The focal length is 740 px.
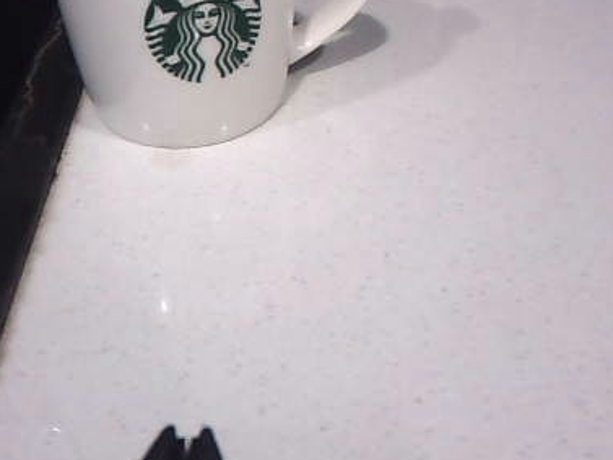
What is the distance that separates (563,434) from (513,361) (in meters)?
0.02

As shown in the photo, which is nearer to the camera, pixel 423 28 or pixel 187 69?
pixel 187 69

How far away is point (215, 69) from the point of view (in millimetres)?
242

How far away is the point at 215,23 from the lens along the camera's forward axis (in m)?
0.23

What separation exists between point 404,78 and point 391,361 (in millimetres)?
142

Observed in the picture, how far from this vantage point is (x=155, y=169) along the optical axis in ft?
0.84

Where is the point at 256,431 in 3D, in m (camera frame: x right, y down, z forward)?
(-0.012, 0.048, 0.182)

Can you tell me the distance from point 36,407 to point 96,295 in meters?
0.04

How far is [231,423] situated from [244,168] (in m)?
0.10

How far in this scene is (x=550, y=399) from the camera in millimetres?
189

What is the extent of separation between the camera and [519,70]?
304 mm

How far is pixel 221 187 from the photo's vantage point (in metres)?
0.25

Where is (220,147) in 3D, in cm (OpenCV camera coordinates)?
(-3.1, -3.0, 26.6)

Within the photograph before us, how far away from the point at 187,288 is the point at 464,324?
0.08 meters

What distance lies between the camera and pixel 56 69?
297 millimetres

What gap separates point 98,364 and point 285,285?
5.6 cm

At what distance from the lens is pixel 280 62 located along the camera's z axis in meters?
0.26

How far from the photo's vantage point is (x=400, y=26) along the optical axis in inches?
13.21

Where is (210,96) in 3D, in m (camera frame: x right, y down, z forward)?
(-0.033, -0.046, 0.250)

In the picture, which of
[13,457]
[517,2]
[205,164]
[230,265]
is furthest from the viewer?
[517,2]

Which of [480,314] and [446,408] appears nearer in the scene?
[446,408]

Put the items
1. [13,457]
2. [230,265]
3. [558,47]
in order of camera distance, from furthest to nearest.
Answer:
[558,47] > [230,265] > [13,457]
